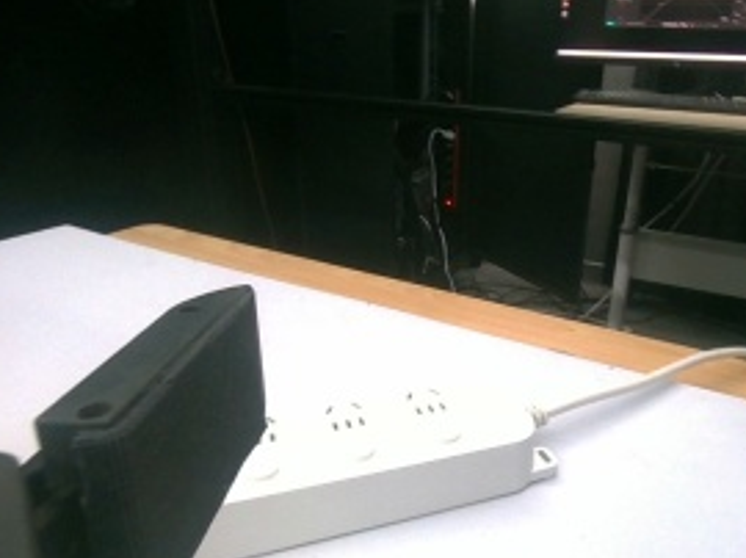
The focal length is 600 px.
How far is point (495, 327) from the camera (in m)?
0.508
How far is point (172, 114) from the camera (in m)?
1.562
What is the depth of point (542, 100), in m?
2.085
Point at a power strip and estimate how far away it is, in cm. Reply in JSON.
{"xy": [360, 465], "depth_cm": 26.4}
